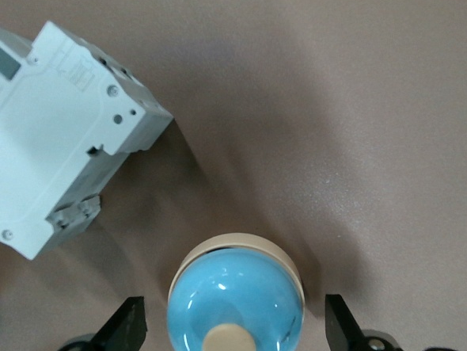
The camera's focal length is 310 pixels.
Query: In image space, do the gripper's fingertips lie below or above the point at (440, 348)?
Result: In the 2D image, the gripper's fingertips are above the point at (440, 348).
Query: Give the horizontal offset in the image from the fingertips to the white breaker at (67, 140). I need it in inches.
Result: Just about 2.2 inches left.
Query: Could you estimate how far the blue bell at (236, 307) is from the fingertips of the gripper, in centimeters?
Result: It measures 5.1 centimeters.
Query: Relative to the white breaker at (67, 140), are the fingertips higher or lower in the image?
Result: In the image, the fingertips appear lower than the white breaker at (67, 140).
